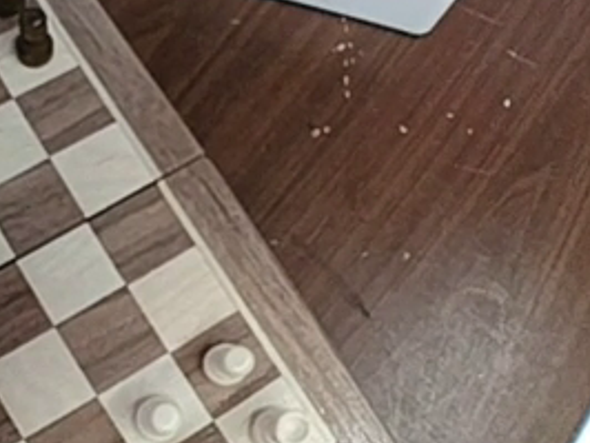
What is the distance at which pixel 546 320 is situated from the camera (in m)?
0.343

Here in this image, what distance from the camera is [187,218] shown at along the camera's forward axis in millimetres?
283

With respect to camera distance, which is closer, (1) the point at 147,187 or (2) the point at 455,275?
(1) the point at 147,187

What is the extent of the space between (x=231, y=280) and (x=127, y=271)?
0.039 m

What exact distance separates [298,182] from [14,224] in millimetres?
125

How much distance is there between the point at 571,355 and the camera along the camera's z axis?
1.119 ft

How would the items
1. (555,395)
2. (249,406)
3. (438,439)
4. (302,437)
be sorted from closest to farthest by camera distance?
(302,437)
(249,406)
(438,439)
(555,395)

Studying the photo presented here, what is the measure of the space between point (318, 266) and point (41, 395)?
0.128 meters

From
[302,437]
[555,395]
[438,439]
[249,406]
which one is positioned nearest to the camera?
[302,437]

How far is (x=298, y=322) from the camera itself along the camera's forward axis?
28.4 centimetres

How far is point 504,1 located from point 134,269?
0.847 ft

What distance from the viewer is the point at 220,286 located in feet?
0.916

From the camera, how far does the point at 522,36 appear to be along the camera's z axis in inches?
15.43

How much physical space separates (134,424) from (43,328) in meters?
0.047

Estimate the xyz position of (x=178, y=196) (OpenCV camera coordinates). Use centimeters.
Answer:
(-4.5, -1.0, 28.5)

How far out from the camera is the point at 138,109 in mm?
291

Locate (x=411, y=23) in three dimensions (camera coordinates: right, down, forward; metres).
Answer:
(0.060, -0.097, 0.363)

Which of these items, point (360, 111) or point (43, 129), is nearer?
point (43, 129)

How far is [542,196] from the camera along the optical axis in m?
0.363

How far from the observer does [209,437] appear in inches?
10.32

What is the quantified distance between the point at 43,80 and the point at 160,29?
0.071 meters

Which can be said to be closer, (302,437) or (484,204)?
(302,437)

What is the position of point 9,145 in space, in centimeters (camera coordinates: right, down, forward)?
(-11.0, -2.9, 27.2)
